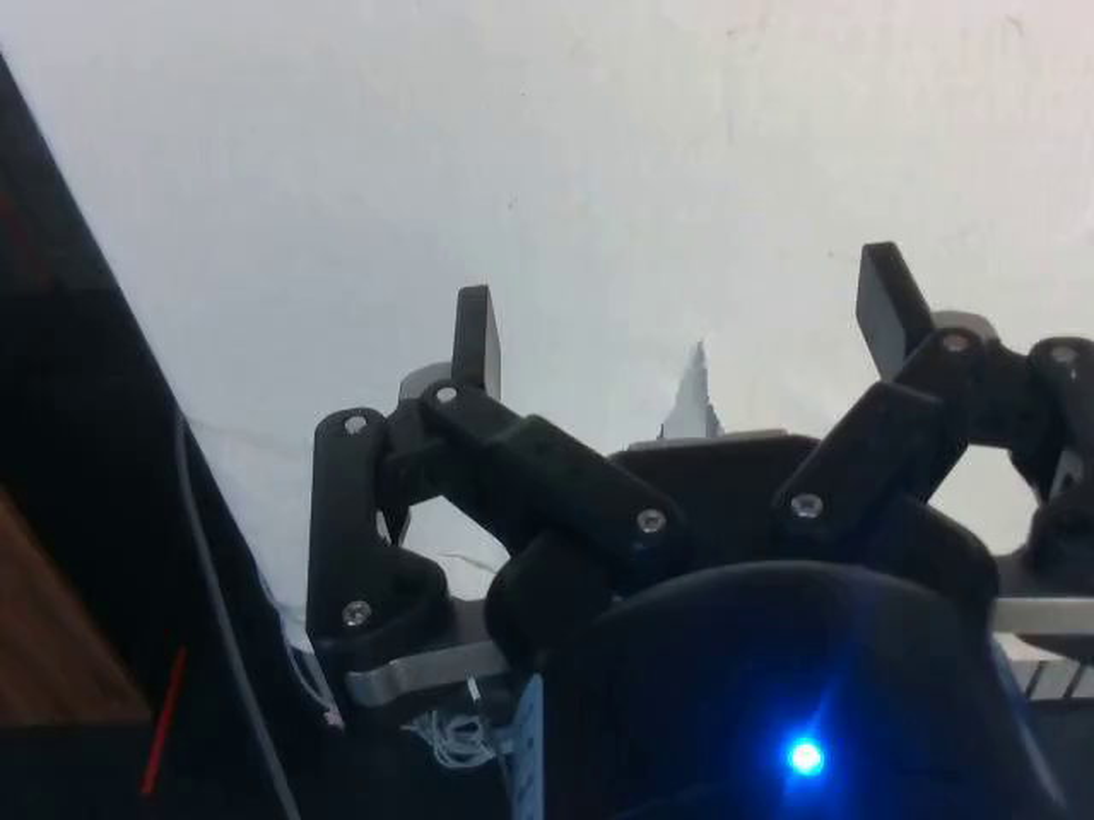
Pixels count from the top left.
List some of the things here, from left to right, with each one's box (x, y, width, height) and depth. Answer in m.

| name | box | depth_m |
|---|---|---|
| brown wooden board | [0, 490, 149, 238] | 1.052 |
| red stick | [140, 646, 46, 150] | 1.116 |

